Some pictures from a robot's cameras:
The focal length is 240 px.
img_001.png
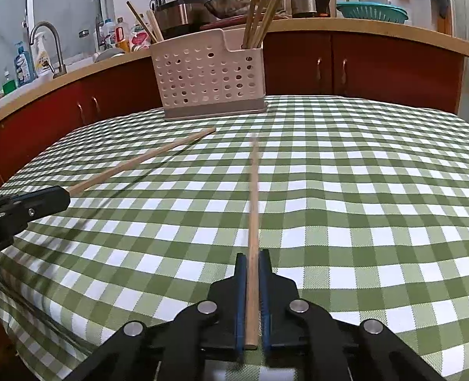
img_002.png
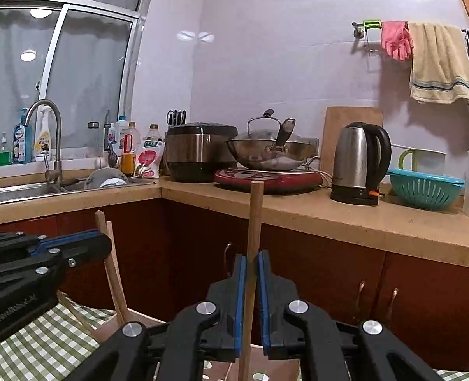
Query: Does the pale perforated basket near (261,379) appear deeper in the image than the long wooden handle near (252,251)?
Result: Yes.
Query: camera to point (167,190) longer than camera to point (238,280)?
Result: Yes.
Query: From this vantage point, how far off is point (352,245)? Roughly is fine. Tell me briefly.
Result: Roughly 42 cm.
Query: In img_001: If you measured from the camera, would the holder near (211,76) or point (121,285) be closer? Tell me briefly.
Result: Point (121,285), it seems.
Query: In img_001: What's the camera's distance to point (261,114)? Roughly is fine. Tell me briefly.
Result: Roughly 36 cm from the viewpoint.
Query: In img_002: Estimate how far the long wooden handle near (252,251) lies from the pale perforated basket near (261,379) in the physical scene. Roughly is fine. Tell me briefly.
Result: My estimate is 16 cm.
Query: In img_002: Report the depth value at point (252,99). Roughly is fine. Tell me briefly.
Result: Around 122 cm.
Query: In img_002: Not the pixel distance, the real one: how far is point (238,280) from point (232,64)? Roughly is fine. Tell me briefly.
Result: 144 cm
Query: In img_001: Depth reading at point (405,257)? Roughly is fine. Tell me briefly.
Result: Maybe 11 cm.
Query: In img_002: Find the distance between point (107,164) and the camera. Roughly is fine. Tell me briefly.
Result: Maybe 107 cm.
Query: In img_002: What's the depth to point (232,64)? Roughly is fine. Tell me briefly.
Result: Roughly 129 cm from the viewpoint.
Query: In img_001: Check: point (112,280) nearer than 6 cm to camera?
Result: No.
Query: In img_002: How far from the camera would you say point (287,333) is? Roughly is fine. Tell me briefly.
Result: I'd estimate 7 cm.
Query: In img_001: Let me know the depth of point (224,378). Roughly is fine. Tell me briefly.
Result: 8 cm, roughly.
